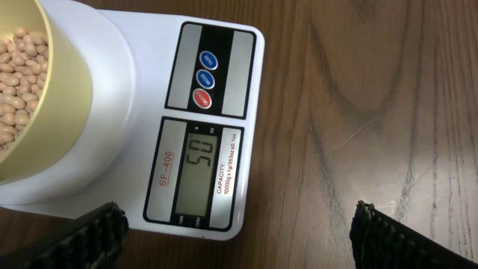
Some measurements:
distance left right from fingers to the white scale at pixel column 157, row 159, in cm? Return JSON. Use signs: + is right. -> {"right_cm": -5.4}
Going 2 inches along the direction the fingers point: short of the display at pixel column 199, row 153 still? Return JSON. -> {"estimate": true}
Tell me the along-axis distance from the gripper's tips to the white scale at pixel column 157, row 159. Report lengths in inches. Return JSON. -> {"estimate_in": 2.5}
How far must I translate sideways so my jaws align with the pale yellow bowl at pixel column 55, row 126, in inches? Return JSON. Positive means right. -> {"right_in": -3.5}
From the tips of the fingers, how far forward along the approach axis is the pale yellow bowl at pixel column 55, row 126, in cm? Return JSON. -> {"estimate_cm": 3.5}
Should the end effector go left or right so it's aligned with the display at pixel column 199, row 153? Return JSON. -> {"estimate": "left"}
